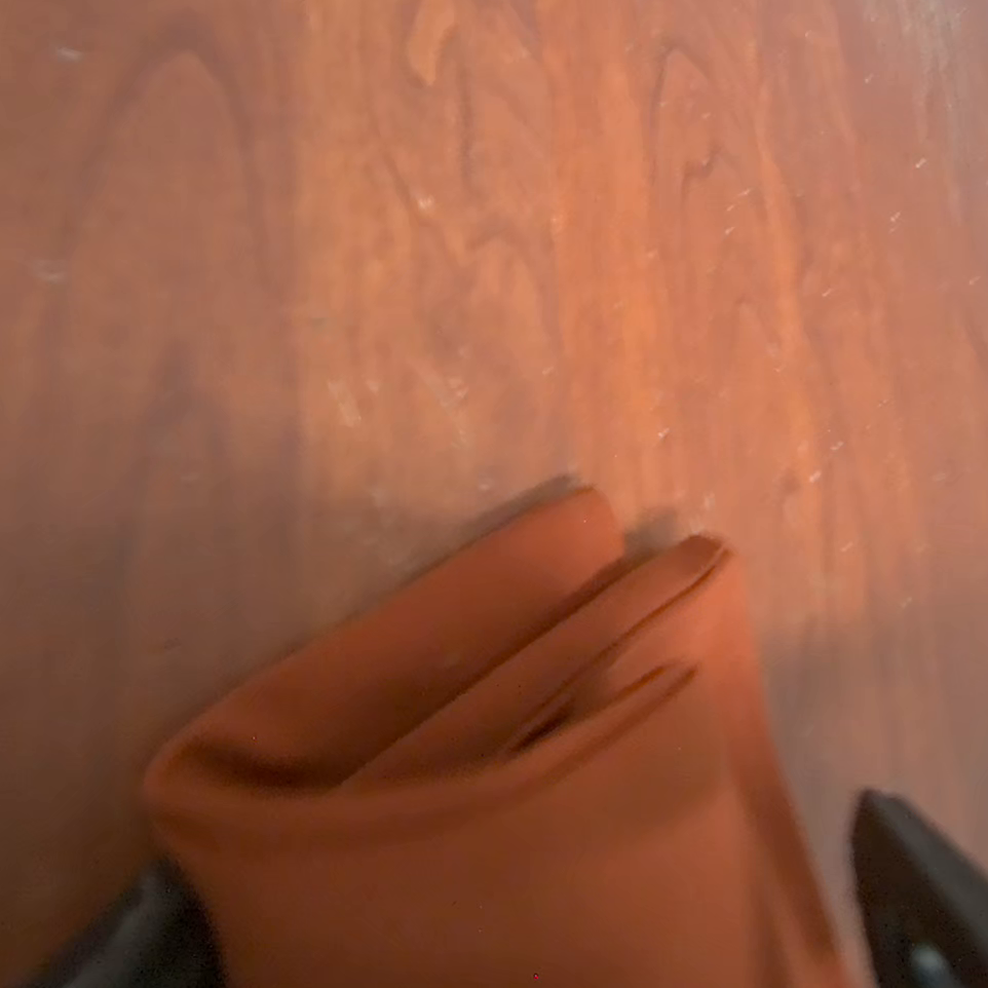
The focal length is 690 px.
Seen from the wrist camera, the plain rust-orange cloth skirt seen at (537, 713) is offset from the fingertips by 0.4 cm left.
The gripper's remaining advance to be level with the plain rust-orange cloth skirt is 1.9 cm.
